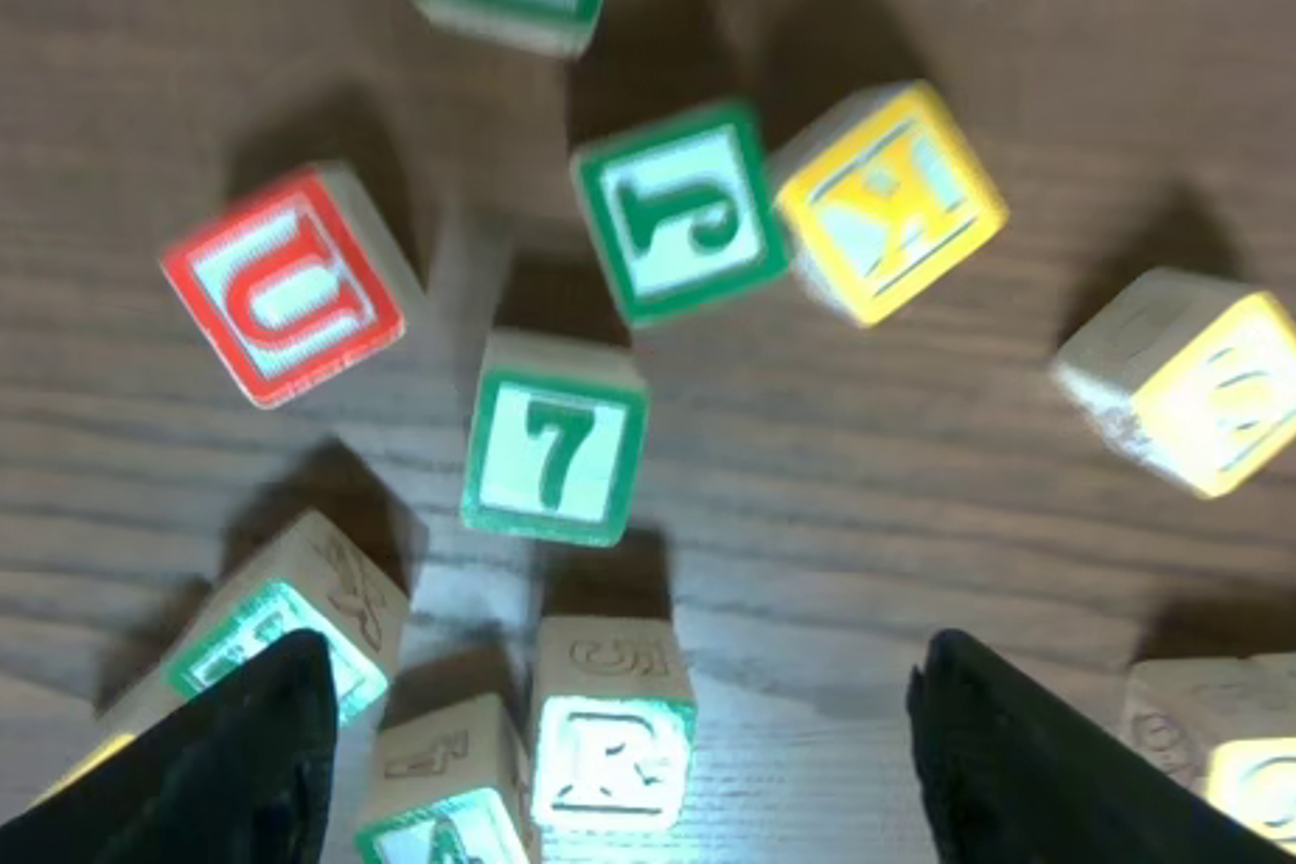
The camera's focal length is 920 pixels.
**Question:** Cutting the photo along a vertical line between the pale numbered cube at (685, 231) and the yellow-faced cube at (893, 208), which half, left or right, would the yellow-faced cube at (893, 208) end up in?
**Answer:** right

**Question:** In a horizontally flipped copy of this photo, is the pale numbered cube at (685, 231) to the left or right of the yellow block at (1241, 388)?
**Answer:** right

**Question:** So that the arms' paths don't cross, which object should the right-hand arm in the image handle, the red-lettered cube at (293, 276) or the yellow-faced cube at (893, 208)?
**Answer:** the yellow-faced cube

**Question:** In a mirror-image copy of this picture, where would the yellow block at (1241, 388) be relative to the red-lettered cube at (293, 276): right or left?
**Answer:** left

